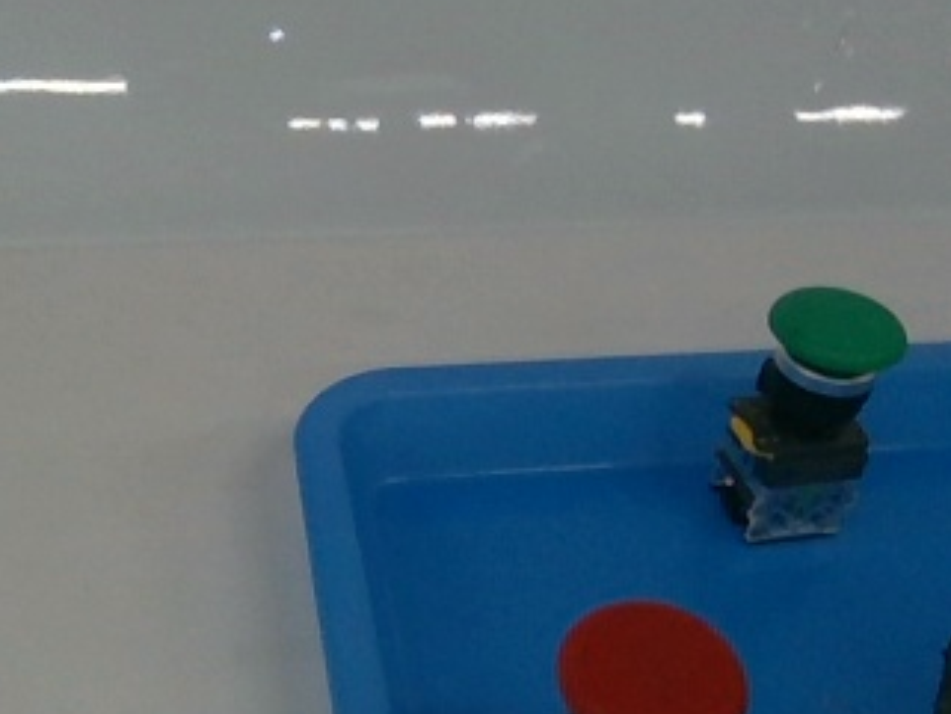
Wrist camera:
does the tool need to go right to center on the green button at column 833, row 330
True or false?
True.

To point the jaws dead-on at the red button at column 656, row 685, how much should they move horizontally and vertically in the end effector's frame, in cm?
It's 5.2 centimetres right and 9.6 centimetres down.

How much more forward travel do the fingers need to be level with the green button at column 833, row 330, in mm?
Around 230 millimetres forward.

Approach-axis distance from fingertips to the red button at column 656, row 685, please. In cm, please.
10.3 centimetres in the pointing direction.

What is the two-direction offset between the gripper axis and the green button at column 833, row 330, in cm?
You'd move 13.0 centimetres right and 7.9 centimetres down.

